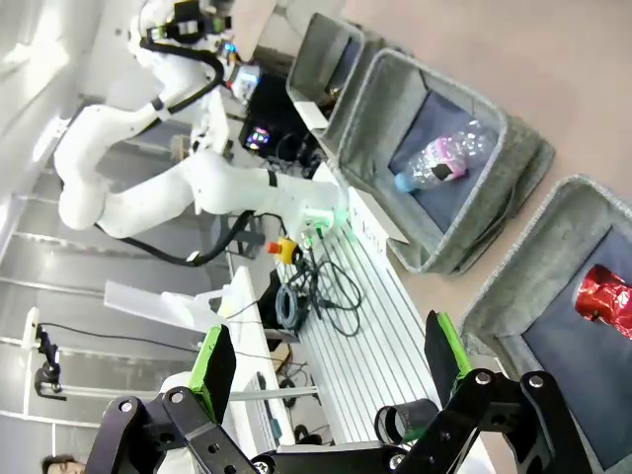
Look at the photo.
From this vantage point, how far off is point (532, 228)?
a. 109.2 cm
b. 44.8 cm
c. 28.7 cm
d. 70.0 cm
c

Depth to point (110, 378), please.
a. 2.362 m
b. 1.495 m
a

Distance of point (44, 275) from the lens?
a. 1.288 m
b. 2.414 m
b

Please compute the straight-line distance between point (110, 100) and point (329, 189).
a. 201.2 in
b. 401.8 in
a

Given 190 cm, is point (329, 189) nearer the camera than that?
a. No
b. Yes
b

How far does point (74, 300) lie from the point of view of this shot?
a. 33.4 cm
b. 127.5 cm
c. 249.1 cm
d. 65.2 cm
c

